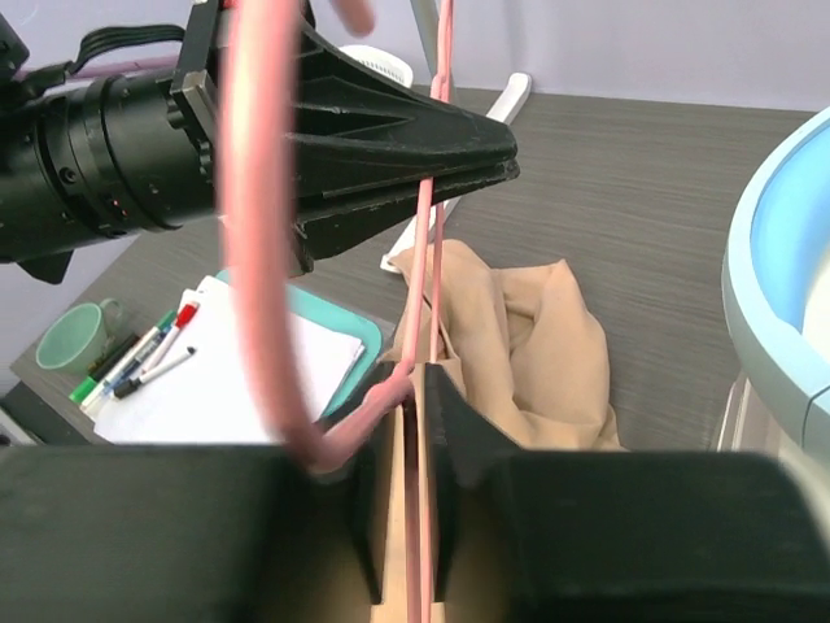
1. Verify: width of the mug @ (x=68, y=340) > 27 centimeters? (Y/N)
N
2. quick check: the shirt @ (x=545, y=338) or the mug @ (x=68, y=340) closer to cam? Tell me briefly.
The shirt.
